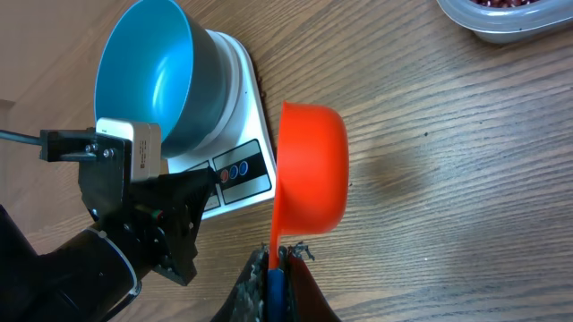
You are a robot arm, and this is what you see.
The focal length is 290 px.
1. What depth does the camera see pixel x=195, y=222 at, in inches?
10.5 in
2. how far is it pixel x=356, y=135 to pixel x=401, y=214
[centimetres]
7.9 cm
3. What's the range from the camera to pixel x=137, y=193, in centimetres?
22.3 cm
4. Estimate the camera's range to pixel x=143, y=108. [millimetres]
358 mm
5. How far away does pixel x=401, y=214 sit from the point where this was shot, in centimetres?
24.1 cm
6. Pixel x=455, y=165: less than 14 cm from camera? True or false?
false
